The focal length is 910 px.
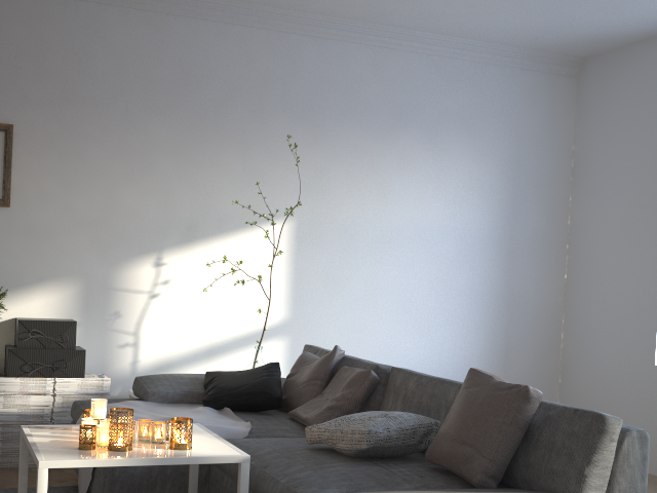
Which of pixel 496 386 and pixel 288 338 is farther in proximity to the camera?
pixel 288 338

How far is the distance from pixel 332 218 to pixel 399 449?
8.68 ft

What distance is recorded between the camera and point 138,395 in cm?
472

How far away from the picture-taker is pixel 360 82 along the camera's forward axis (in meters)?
6.04

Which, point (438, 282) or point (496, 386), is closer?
point (496, 386)

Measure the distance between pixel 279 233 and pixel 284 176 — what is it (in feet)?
1.20

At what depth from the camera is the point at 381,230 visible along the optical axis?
609 cm

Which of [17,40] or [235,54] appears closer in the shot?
[17,40]

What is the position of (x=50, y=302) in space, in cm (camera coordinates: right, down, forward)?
(-162, 32, 523)

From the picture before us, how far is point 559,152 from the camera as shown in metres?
6.67

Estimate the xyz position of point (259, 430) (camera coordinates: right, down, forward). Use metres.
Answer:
(-0.32, 0.85, 4.13)

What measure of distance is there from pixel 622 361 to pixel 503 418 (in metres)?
3.25

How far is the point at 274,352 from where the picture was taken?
5.78 m

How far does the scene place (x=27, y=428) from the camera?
3.39m

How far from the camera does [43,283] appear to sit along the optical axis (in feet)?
17.1

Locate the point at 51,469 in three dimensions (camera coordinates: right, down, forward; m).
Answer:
(-1.52, 1.23, 4.90)

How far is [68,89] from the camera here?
529 cm

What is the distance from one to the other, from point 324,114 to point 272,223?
38.8 inches

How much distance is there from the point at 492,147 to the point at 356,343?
5.54ft

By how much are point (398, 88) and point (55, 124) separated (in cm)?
226

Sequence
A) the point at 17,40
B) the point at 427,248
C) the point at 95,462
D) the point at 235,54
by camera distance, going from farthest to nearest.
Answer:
the point at 427,248
the point at 235,54
the point at 17,40
the point at 95,462

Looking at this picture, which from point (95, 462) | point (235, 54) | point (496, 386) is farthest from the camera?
point (235, 54)

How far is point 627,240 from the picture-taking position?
612 centimetres
